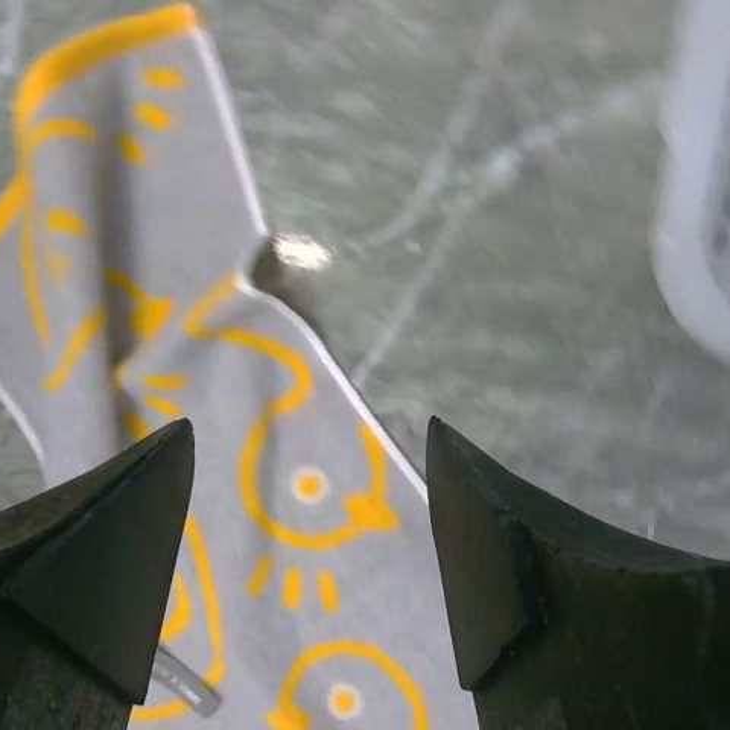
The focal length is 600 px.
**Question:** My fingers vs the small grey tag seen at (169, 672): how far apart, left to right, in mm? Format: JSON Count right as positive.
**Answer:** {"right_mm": -82}

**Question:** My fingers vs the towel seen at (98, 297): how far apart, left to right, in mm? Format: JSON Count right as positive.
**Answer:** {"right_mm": -112}

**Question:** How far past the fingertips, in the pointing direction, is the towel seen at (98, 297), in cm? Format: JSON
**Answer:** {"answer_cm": 13.6}

